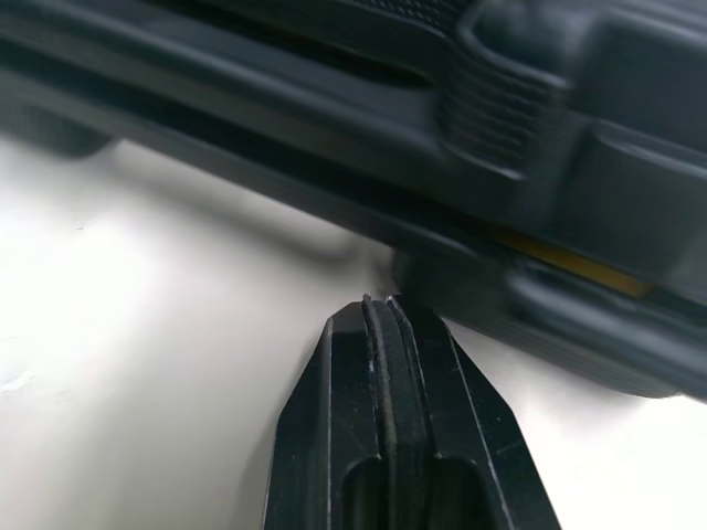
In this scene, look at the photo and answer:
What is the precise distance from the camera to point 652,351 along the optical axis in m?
0.06

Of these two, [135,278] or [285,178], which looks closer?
[285,178]

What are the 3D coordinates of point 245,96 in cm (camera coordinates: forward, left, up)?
(6.5, 1.6, 2.5)

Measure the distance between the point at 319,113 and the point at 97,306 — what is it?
0.07 m

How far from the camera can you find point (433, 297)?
85mm

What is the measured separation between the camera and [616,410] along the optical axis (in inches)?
3.71

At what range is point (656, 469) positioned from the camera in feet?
0.29

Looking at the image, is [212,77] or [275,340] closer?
[212,77]

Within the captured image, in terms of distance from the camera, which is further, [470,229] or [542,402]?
[542,402]

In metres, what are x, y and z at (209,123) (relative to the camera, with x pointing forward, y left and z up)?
(0.076, 0.025, 0.025)

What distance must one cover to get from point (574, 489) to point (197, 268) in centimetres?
9.3

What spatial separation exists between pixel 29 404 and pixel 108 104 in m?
0.06

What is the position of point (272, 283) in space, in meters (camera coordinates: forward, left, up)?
(0.099, 0.019, -0.004)

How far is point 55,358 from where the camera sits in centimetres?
8.9

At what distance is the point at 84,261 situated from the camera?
0.321ft

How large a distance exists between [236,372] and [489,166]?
64mm

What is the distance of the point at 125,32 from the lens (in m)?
0.07

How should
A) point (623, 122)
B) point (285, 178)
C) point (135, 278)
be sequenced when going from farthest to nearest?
point (135, 278) > point (285, 178) > point (623, 122)

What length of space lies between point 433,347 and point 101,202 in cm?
8.6

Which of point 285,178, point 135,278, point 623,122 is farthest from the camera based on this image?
point 135,278

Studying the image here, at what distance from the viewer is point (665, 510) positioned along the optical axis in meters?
0.09

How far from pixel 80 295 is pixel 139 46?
0.06 m

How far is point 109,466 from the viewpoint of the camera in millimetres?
81
